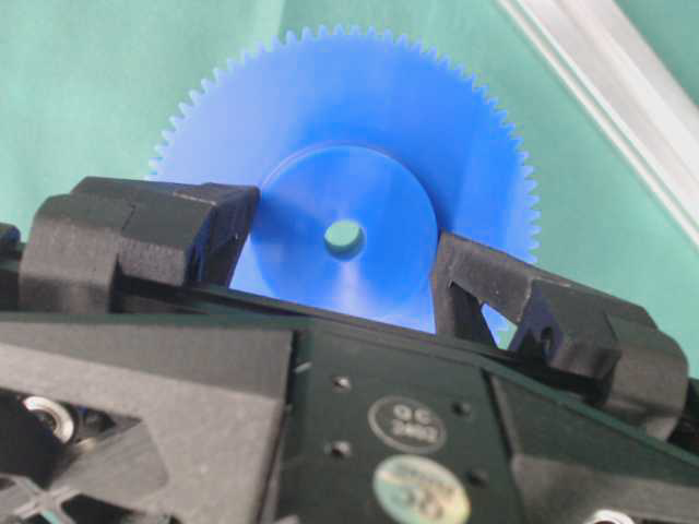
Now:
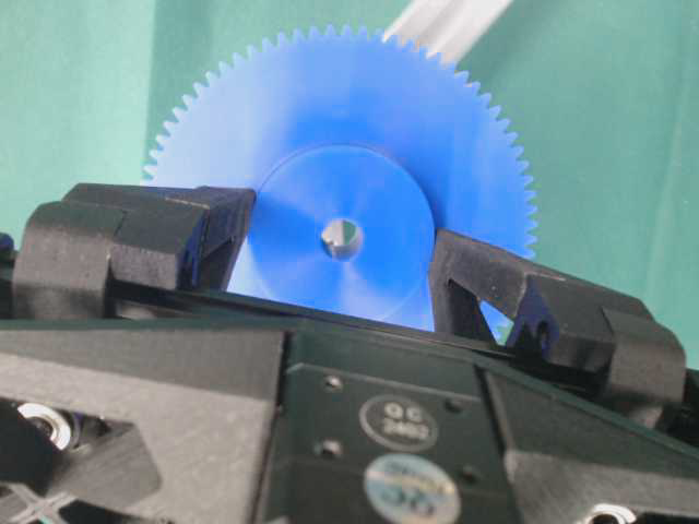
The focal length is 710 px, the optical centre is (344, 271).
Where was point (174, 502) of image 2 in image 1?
moved
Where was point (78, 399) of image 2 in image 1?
moved
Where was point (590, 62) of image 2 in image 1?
out of view
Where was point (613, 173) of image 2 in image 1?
out of view
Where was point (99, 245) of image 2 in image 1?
moved
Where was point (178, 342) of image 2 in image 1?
moved
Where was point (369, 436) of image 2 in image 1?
moved
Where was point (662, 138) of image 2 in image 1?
out of view
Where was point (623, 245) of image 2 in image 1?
out of view
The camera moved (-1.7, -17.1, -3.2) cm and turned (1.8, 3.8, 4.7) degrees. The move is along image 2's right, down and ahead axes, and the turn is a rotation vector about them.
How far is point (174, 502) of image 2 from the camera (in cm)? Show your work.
In image 1: it moved, so can't triangulate
Depth by eye ≈ 9.1 cm
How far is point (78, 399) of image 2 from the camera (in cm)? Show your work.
In image 1: it moved, so can't triangulate
Depth by eye ≈ 9.2 cm
